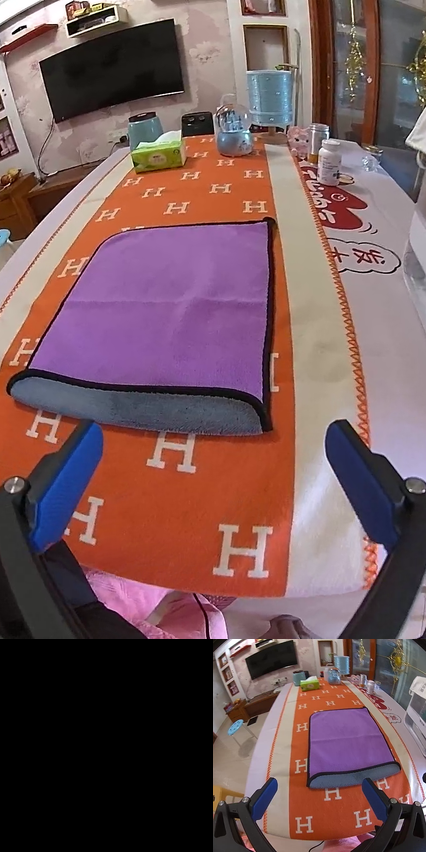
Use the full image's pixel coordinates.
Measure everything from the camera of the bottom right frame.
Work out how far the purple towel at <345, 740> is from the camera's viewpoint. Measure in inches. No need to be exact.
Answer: 13
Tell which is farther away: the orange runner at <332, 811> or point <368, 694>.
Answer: point <368, 694>
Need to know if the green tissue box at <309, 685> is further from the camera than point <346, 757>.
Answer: Yes
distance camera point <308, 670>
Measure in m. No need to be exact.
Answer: 1.71
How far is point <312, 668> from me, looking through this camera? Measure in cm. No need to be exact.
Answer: 169
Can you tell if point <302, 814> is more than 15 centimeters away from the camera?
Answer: Yes
